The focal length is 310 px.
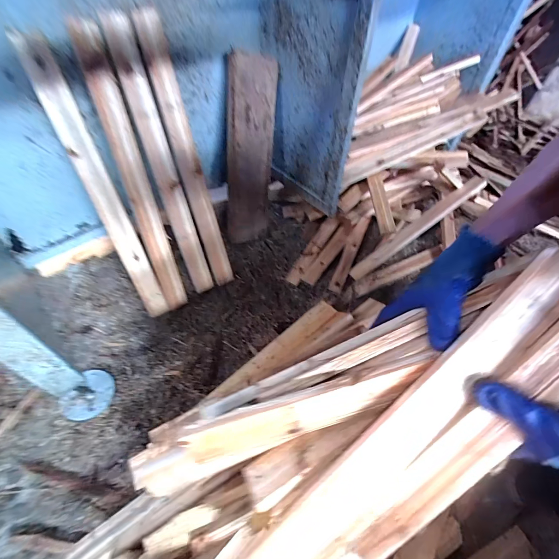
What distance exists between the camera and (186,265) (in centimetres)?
86.9

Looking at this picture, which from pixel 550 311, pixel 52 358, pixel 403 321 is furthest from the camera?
pixel 52 358

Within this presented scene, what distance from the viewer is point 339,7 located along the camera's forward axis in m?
0.565

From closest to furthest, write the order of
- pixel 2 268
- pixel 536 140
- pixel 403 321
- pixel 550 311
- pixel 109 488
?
1. pixel 550 311
2. pixel 403 321
3. pixel 109 488
4. pixel 2 268
5. pixel 536 140

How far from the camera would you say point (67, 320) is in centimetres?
80.1

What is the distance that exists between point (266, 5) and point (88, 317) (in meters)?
0.859

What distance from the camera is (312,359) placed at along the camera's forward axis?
410 millimetres

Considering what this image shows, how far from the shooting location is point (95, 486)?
602mm

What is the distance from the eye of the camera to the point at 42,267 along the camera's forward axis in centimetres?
75.6

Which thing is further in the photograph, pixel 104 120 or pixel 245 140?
pixel 245 140

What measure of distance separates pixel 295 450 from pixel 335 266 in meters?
0.647

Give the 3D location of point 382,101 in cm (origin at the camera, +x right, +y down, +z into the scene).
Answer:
(31.3, -54.1, 93.2)

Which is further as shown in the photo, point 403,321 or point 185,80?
point 185,80

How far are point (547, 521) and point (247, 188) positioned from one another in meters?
0.988

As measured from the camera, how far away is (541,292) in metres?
0.309

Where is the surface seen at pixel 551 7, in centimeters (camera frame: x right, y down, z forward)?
(109.2, -109.2, 123.1)

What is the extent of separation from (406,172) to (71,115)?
891 mm

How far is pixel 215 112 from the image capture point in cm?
83.2

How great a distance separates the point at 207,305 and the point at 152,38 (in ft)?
2.006

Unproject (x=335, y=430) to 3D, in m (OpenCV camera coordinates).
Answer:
(0.069, 0.186, 0.378)

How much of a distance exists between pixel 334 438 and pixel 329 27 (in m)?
0.734

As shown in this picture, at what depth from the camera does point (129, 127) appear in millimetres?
628

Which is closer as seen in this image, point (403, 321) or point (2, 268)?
point (403, 321)
